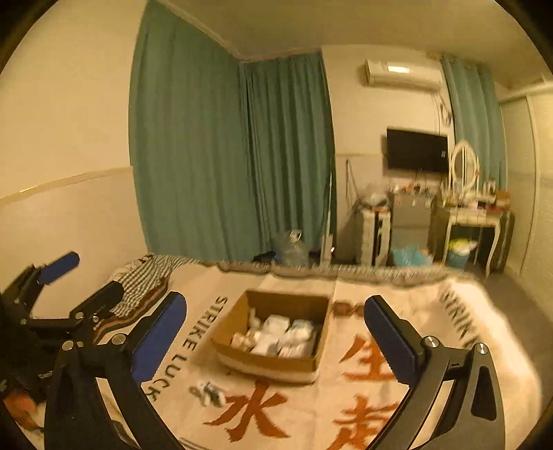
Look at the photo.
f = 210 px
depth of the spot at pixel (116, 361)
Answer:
About 5 cm.
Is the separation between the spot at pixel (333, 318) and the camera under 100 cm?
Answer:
yes
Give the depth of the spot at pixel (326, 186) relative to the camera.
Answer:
Roughly 220 cm.
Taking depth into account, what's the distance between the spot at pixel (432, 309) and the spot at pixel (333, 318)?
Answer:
Around 29 cm, point to point.
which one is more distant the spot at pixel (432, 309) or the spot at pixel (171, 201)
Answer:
It's the spot at pixel (171, 201).
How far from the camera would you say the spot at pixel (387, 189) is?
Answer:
It's roughly 180 cm from the lens.
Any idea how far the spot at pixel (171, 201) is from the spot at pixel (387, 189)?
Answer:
It comes to 182 cm.
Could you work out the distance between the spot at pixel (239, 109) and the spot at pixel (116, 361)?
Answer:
About 239 cm apart.
